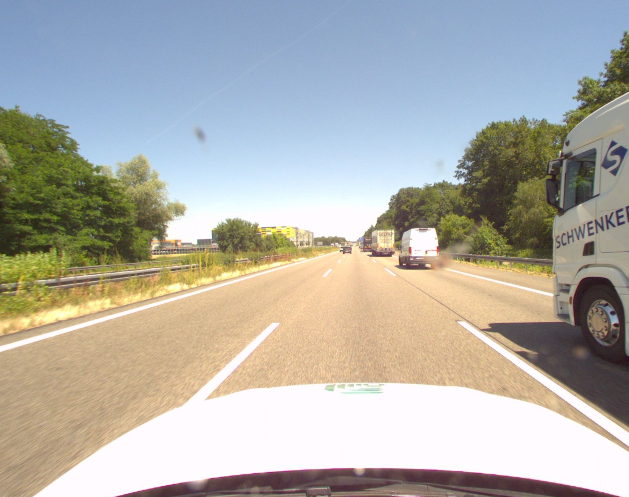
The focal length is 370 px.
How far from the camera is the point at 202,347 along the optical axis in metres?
6.01

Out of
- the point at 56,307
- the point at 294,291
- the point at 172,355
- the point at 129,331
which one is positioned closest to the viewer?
the point at 172,355

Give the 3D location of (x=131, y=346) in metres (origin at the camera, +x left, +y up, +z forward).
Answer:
(2.92, -1.56, 6.34)

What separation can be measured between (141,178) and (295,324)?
58832 mm

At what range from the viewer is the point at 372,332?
21.6 feet

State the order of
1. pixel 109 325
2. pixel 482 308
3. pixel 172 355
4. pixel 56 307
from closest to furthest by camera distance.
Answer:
pixel 172 355 → pixel 109 325 → pixel 482 308 → pixel 56 307

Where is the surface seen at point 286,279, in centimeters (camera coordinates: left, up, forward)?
(135, -152, 1895)

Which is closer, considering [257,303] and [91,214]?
[257,303]

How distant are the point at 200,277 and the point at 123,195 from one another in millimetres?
38967

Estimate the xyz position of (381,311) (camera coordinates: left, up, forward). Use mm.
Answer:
(-1611, -1480, 8732)

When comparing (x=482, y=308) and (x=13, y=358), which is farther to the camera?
(x=482, y=308)

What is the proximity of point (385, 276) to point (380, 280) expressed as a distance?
266cm

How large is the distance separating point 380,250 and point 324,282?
1446 inches

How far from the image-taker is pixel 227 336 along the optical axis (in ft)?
22.0

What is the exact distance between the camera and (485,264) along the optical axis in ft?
88.1

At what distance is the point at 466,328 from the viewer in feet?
21.6

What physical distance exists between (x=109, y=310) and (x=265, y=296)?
4202 millimetres

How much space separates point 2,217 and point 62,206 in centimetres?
523

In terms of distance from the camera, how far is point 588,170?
433cm

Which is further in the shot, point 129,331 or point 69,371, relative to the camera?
point 129,331

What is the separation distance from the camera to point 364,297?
11.3 metres

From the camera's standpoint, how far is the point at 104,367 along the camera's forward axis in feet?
17.3

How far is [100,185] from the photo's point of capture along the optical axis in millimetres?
48750
